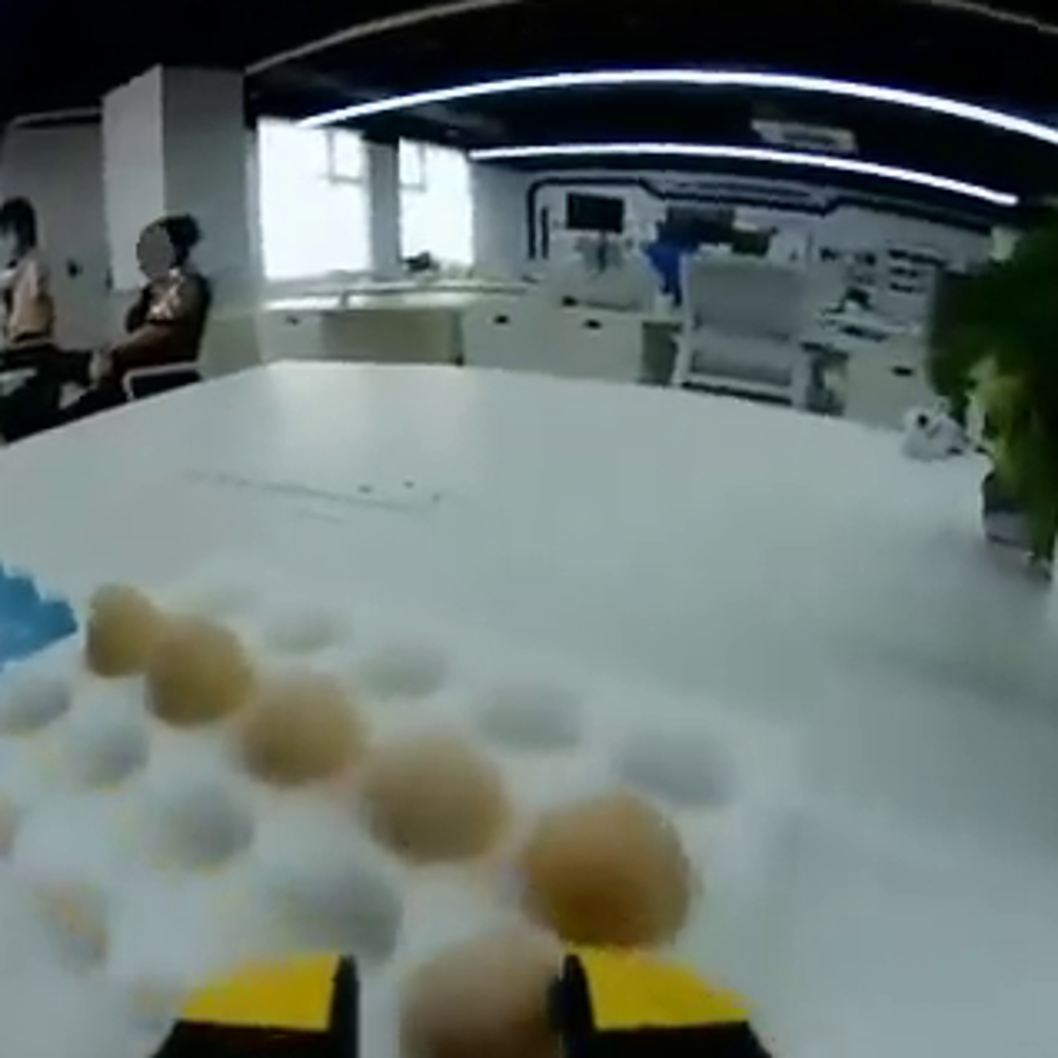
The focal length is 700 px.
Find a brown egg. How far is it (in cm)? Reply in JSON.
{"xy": [434, 793], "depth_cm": 18.2}
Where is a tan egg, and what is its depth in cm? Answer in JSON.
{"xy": [603, 860], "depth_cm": 15.4}
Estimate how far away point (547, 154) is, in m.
6.013
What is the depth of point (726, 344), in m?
2.258
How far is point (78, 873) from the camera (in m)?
0.170
